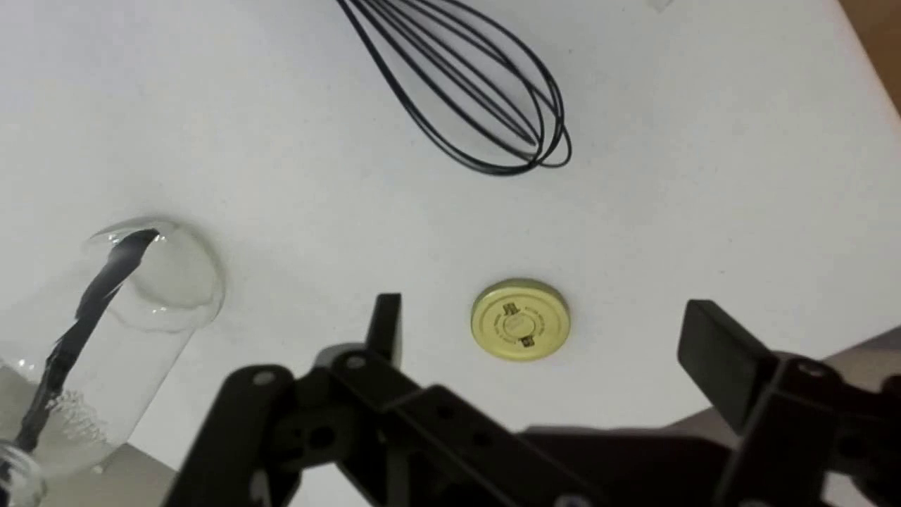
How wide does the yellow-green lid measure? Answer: 6.8 cm
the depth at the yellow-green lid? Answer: 35.5 cm
